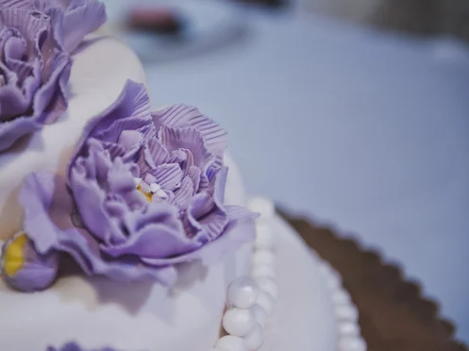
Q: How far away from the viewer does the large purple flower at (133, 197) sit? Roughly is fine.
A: Roughly 325 millimeters
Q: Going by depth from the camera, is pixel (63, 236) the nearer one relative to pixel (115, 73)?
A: Yes
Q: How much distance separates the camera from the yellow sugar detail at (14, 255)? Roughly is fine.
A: Roughly 328 millimeters
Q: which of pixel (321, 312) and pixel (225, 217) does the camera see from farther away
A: Pixel (321, 312)
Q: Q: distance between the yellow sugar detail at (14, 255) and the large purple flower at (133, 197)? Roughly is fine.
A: Roughly 43 millimeters
